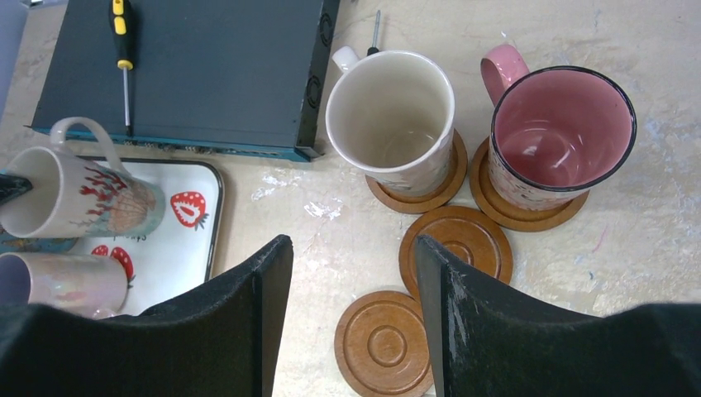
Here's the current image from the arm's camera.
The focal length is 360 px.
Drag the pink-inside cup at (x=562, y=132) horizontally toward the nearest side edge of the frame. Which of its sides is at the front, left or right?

right

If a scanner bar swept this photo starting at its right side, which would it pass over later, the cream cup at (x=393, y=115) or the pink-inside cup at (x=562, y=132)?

the cream cup

